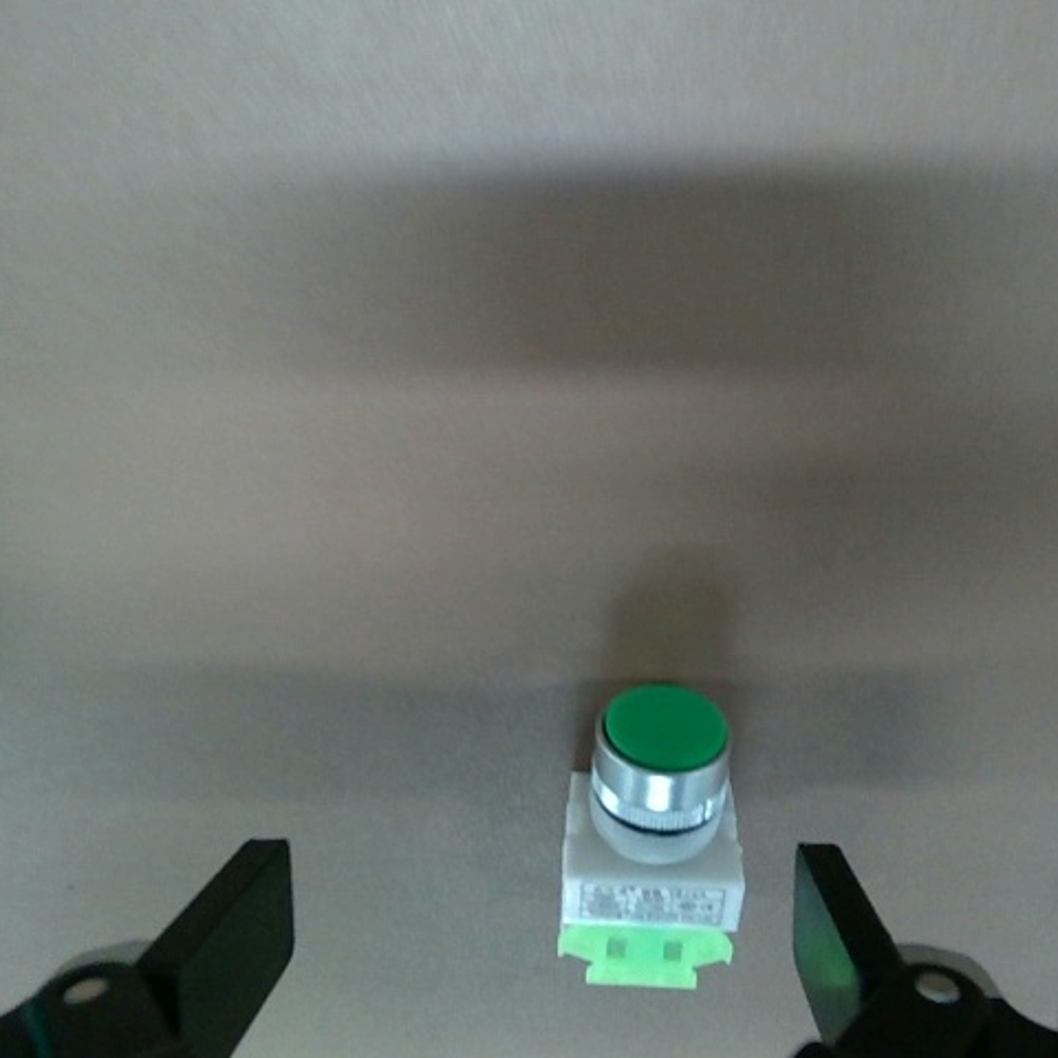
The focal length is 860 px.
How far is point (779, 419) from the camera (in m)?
0.15
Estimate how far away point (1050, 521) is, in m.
0.16
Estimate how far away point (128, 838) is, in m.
0.21
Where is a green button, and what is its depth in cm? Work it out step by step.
Pixel: (664, 726)
Edge pixels: (605, 727), (726, 727)
Span in the image = 726 − 605 = 121 px
Actual span ≈ 2.4 cm
Distance from the camera = focal length × actual span / span in the image = 860 × 2.4 / 121 = 17.1 cm
